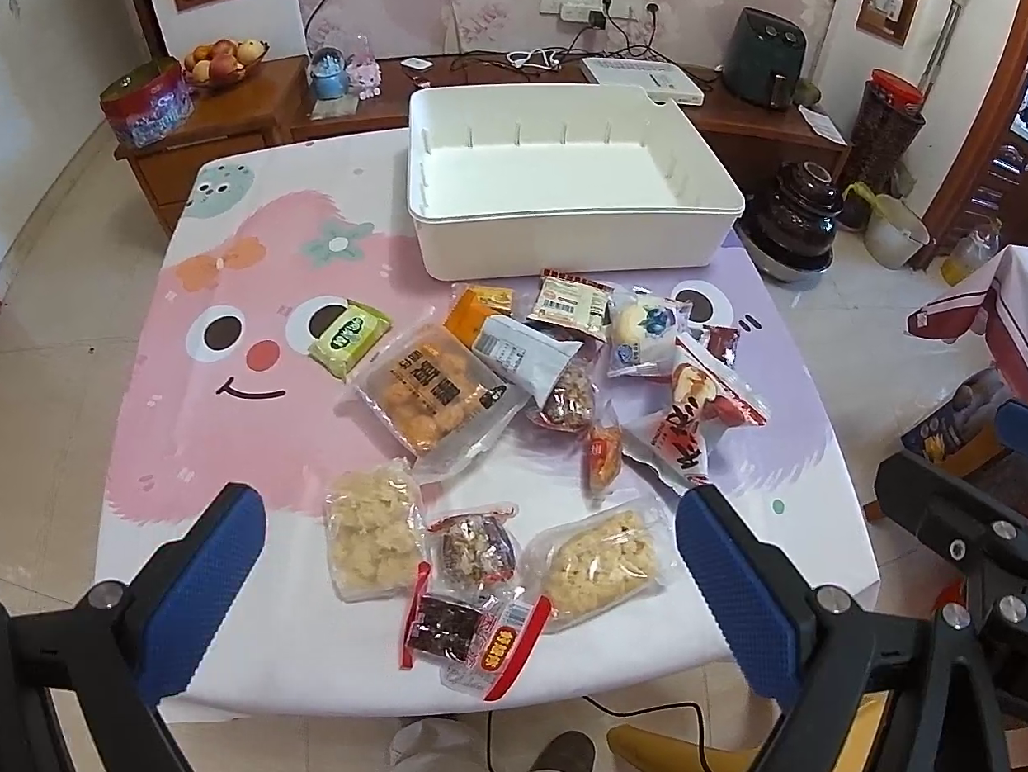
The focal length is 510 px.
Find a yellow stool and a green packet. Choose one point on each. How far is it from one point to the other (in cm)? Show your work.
Yellow stool: pixel (671, 762), depth ~ 51.2 cm
Green packet: pixel (360, 326), depth ~ 43.4 cm
Gap in the image plane ~ 74.3 cm
Depth gap = 51.2 - 43.4 = 7.8 cm
Total distance = sqrt(gap in the image plane**2 + depth gap**2) = sqrt(74.3**2 + 7.8**2) = 74.7 cm
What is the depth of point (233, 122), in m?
1.070
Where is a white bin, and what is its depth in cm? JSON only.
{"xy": [525, 181], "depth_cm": 56.6}
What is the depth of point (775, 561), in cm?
7.6
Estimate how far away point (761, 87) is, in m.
1.239
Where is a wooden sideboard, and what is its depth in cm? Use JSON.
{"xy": [263, 110], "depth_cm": 109.0}
